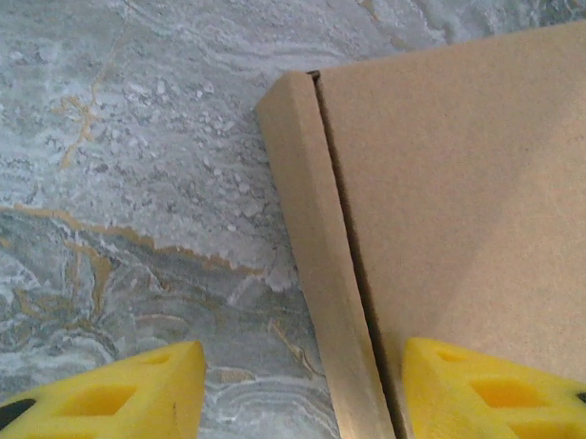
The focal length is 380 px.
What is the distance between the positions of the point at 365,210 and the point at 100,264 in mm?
78

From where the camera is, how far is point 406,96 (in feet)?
0.295

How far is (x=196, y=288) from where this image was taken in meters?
0.118

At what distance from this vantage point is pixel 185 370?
0.080m

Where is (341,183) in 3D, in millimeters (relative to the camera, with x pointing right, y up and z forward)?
(11, 8, 86)

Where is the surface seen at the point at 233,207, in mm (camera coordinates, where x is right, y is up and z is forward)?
(-19, 4, 120)

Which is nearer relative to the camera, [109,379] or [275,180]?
[109,379]

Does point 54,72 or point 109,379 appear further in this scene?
point 54,72

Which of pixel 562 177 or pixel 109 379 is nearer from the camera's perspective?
pixel 109 379

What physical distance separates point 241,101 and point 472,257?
81 mm

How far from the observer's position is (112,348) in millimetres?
112

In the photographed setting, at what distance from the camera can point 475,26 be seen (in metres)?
0.143

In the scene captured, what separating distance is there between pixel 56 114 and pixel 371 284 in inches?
3.75

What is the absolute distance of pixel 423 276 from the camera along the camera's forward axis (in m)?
0.092

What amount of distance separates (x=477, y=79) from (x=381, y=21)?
5.1cm

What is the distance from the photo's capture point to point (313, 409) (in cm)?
13.5

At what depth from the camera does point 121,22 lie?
0.105 metres

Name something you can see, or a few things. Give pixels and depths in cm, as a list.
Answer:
- box (463, 162): 9.4 cm
